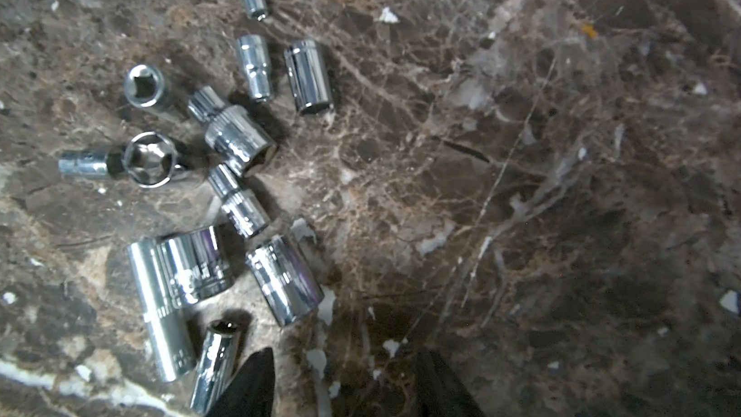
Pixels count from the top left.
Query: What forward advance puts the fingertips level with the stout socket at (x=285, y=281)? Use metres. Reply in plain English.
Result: The approach-axis offset between the TCP and the stout socket at (x=285, y=281) is 0.010 m.
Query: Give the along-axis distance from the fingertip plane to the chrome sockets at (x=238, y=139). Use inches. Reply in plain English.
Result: The axial distance from the jaws to the chrome sockets at (x=238, y=139) is 1.2 in.
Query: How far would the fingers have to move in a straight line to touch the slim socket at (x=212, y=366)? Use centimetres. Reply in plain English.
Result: From the fingertips, the distance to the slim socket at (x=212, y=366) comes to 4.3 cm.
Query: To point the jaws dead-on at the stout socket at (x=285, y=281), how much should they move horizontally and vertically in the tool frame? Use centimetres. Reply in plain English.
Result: In the tool frame, pointing the fingers straight at the stout socket at (x=285, y=281) calls for a shift of 1.8 cm to the left and 2.1 cm up.
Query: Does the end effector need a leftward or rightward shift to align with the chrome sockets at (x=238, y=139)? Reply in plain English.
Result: The side of the gripper that the chrome sockets at (x=238, y=139) is on is the left.
